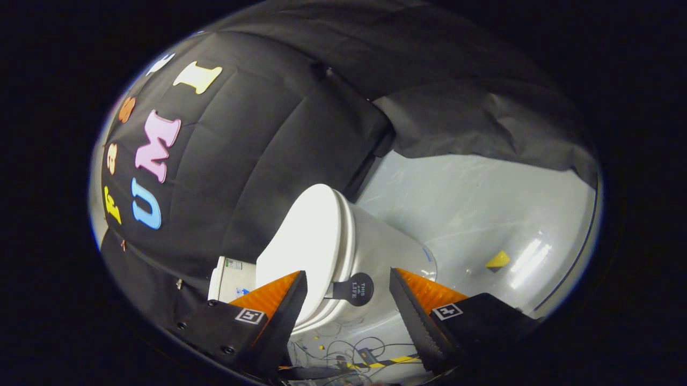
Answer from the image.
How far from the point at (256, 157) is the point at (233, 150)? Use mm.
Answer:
135 mm or so.
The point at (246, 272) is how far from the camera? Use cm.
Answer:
It's about 53 cm away.
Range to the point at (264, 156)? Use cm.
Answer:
It's about 77 cm away.
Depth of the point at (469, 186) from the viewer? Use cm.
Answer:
Somewhere near 56 cm.
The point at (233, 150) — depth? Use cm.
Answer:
Depth: 67 cm.
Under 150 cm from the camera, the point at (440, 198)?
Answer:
Yes.
